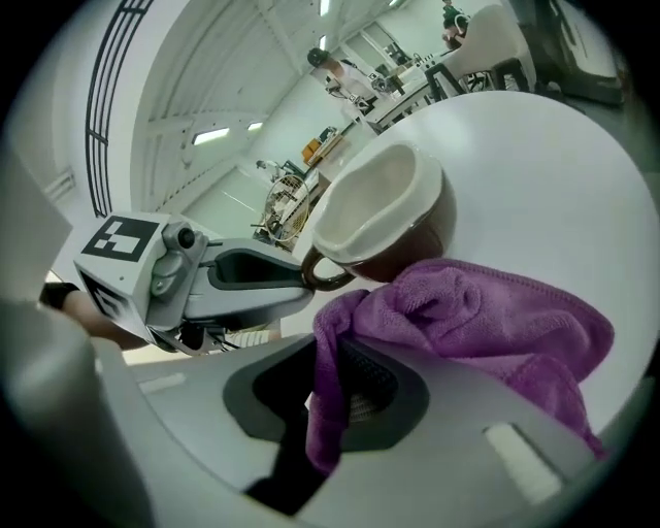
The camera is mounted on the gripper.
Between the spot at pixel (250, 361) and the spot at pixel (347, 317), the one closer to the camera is the spot at pixel (250, 361).
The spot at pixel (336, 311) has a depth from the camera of 10.6cm.
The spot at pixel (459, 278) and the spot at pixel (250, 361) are 12.8cm apart.
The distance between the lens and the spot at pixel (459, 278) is 8.3cm.
